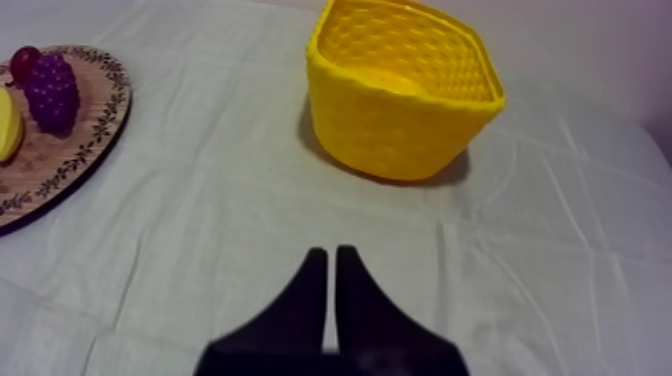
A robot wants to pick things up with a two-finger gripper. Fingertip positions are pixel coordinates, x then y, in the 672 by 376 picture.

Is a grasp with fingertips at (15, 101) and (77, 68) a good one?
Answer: Yes

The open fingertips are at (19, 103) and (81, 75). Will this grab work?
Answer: Yes

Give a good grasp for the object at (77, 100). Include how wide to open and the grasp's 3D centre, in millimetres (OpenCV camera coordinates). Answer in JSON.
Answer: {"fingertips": [[18, 97], [87, 82]], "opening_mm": 90, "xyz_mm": [-322, -108, 325]}

